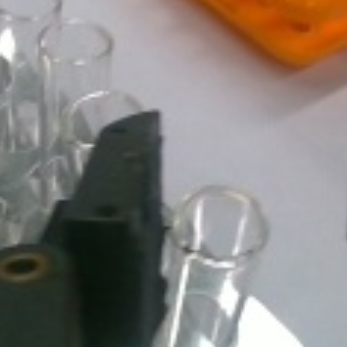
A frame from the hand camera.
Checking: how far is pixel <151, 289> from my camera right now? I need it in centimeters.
8.6 cm.

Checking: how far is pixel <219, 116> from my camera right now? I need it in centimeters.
27.5 cm.

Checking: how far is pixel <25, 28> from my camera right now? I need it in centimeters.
13.4 cm.

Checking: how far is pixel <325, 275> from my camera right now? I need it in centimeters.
22.8 cm.

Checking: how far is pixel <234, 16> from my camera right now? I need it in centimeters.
29.3 cm.

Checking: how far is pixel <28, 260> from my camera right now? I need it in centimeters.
7.7 cm.

